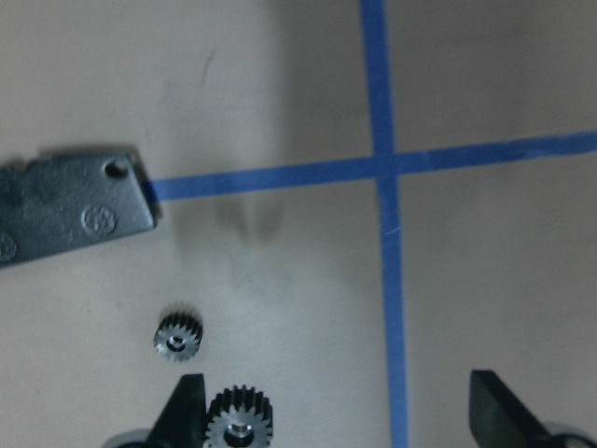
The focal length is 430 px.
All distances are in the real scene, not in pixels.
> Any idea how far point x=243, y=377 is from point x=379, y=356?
approximately 72 mm
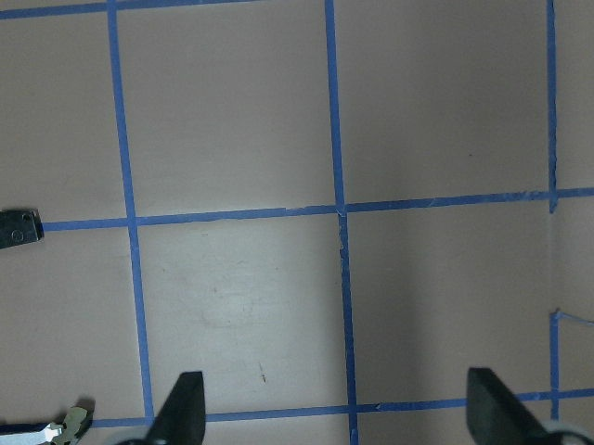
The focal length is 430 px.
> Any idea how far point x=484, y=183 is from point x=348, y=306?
approximately 211 mm
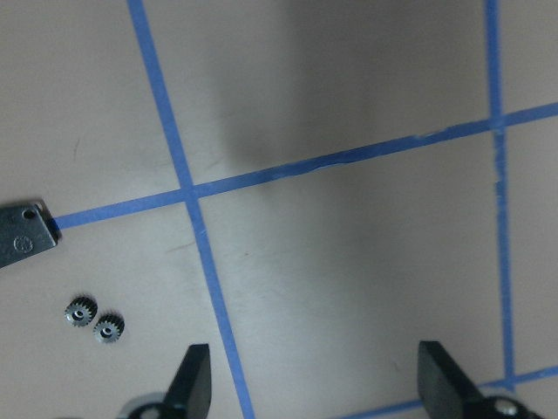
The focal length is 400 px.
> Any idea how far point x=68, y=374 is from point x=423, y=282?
approximately 310 mm
